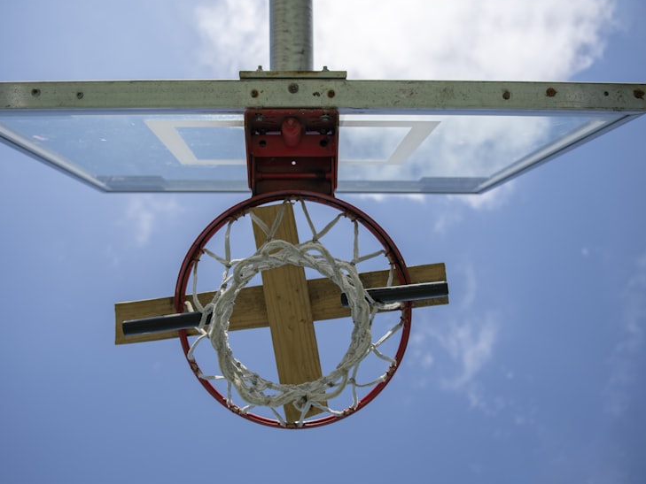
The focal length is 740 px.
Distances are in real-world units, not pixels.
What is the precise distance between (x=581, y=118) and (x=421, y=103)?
1.97 ft

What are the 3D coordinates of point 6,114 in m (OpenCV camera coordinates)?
(-1.08, -0.44, 2.48)

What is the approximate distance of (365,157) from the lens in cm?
316

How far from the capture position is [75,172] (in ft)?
10.4

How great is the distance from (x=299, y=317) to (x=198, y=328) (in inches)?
22.4

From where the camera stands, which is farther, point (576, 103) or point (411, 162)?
point (411, 162)

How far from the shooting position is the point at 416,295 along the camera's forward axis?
276 cm

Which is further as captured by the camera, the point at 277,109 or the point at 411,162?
the point at 411,162

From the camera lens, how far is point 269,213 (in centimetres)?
315

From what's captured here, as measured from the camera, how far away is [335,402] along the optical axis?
12.4ft

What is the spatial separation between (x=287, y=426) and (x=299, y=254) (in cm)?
76

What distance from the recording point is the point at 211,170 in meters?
3.30

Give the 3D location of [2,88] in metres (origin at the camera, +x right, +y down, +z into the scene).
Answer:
(-1.07, -0.51, 2.42)

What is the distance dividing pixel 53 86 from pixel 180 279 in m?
0.92

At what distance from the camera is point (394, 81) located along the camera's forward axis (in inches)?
97.5

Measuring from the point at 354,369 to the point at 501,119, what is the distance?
3.63ft

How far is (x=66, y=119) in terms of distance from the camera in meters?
2.64

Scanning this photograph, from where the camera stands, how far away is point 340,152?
3.09 meters

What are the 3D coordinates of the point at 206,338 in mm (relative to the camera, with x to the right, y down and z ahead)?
(-458, 378, 2861)

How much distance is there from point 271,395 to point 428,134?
1.19 m

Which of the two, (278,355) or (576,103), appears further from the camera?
(278,355)
